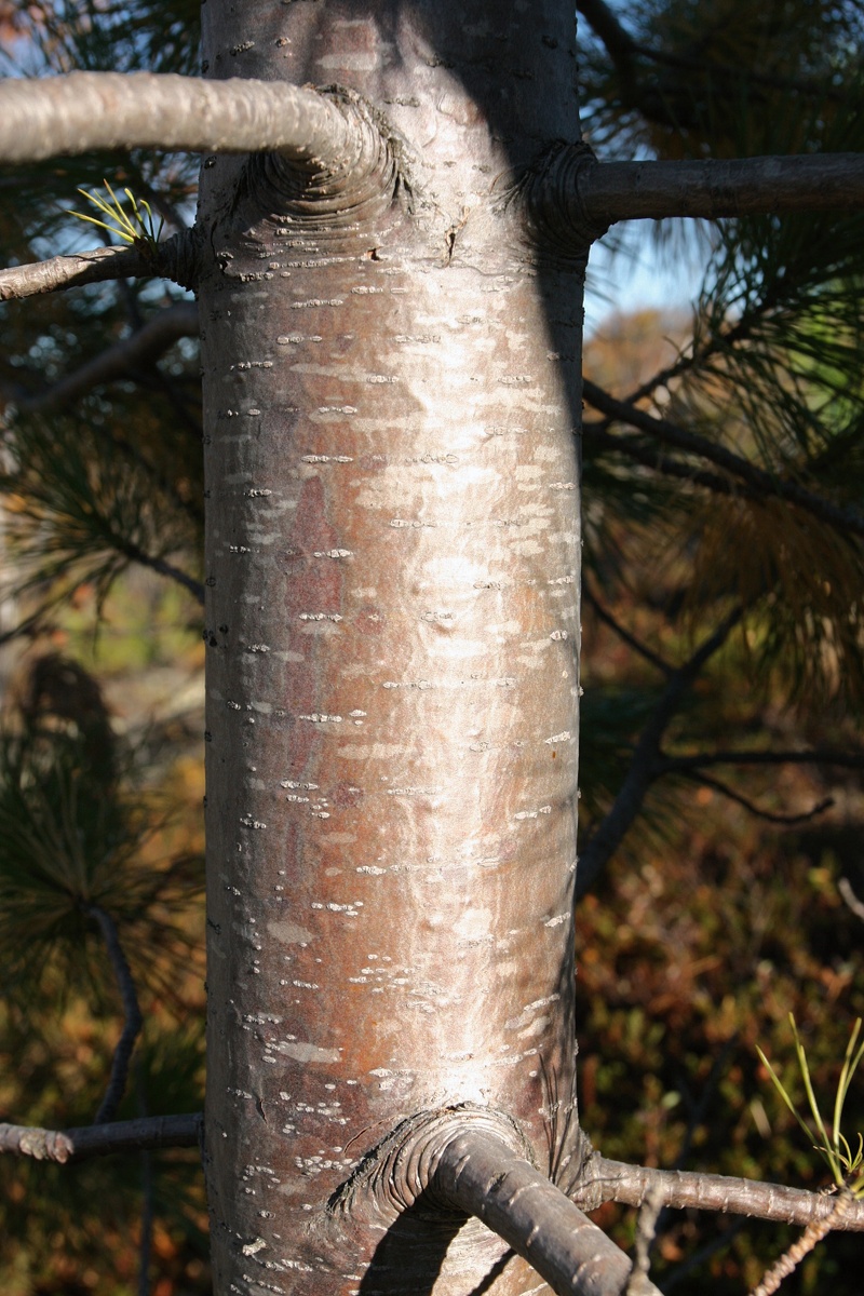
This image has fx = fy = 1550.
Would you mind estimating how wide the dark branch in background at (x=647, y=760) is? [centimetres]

Roughly 1.3 centimetres.

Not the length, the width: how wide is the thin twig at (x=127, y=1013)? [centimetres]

I'd say 0.6 centimetres.

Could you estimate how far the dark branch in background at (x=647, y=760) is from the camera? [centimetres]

Close to 82.8 centimetres.

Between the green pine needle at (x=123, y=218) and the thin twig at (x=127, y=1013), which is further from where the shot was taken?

The farther one is the thin twig.

